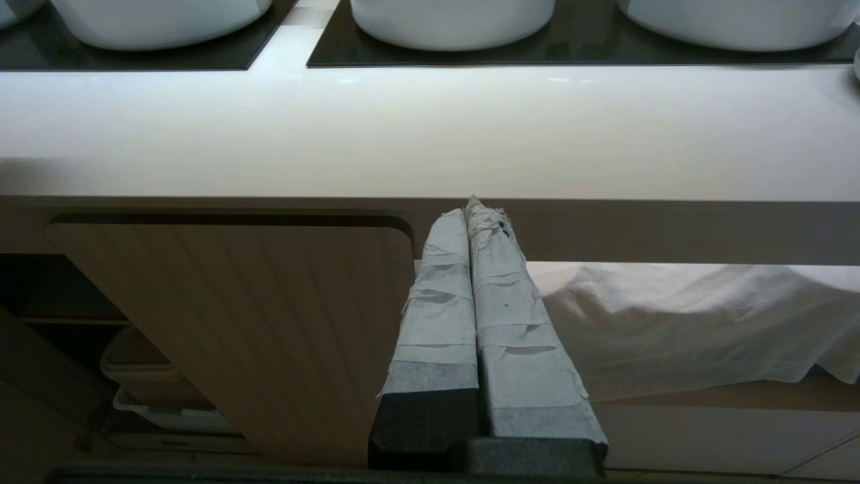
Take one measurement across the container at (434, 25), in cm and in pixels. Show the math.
True span ≈ 26.3 cm
Edges: (359, 25), (543, 25)
Span in pixels = 543 - 359 = 184 px
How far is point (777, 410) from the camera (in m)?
0.726
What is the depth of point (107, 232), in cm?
43.6
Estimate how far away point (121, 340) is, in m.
0.905
